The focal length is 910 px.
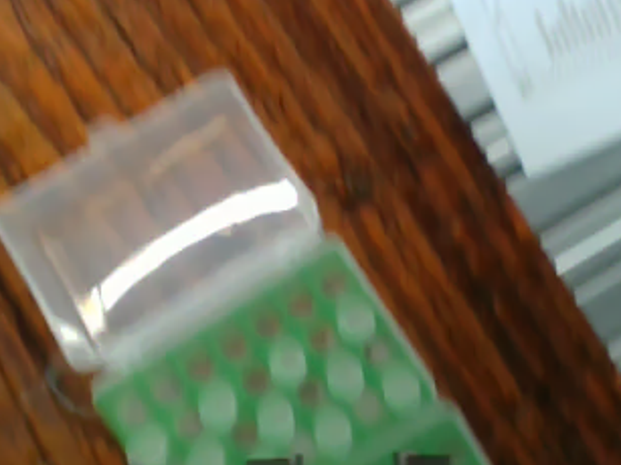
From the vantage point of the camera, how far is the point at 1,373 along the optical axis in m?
0.519

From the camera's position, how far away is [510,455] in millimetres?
527

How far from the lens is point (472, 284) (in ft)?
1.720

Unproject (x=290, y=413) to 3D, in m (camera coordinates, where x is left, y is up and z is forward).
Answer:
(0.008, -0.075, 0.379)

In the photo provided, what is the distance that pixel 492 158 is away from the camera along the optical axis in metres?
0.522

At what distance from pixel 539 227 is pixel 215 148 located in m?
0.192

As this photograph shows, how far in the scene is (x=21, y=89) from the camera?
20.16 inches

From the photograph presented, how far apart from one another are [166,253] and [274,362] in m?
0.142

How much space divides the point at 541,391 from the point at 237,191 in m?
0.210

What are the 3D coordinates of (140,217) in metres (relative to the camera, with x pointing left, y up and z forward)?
(0.094, 0.008, 0.512)

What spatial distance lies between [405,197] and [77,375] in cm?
20.9

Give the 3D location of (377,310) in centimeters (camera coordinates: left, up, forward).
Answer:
(-2.8, -3.3, 38.5)

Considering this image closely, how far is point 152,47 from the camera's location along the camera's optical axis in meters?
0.513

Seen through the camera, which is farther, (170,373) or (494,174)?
(494,174)

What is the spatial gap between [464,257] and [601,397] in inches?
4.56

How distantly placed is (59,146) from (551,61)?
11.11 inches

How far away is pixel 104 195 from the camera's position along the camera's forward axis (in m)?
0.475

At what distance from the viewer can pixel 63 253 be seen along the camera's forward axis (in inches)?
18.61

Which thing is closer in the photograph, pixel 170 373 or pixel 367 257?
pixel 170 373

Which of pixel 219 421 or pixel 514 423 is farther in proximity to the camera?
pixel 514 423

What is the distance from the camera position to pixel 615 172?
0.526m
